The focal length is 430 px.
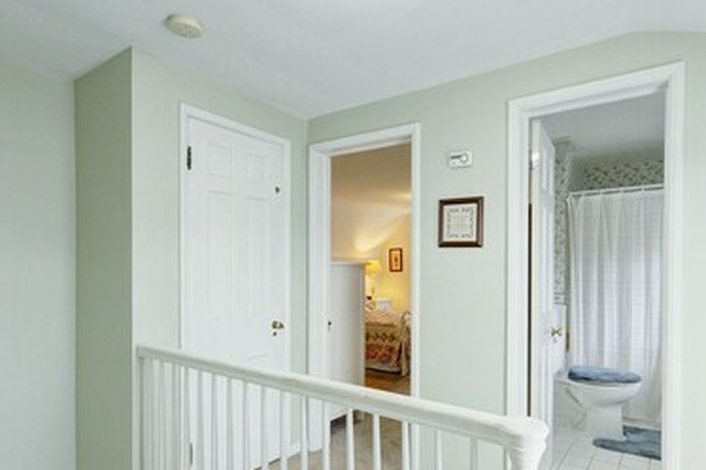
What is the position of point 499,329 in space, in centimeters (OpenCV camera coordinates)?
(76, 49, 207)

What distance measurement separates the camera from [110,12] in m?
2.00

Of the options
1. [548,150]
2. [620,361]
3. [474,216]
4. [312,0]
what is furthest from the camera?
[620,361]

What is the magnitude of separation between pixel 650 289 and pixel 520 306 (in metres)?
2.33

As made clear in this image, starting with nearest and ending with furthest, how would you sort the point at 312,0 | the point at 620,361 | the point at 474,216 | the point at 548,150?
the point at 312,0, the point at 474,216, the point at 548,150, the point at 620,361

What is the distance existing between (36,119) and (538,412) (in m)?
3.11

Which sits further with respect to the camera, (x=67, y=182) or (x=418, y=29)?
(x=67, y=182)

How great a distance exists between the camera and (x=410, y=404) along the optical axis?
1.10 m

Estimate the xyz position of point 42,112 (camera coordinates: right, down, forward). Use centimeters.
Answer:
(-161, -62, 258)

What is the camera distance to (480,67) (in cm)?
221

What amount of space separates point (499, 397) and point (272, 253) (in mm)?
1621

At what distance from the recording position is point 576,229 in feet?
12.8

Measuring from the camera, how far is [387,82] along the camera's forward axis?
8.09 feet

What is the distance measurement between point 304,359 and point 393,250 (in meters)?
4.63

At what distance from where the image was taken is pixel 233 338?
256 cm

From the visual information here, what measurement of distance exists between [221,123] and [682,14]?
2245 millimetres

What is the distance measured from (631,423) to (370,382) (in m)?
2.95

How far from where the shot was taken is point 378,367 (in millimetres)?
5768

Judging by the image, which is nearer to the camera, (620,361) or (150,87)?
(150,87)

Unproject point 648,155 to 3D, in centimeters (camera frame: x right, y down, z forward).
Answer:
(279, -73, 376)

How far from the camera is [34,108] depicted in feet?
8.40

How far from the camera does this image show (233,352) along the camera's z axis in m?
2.55
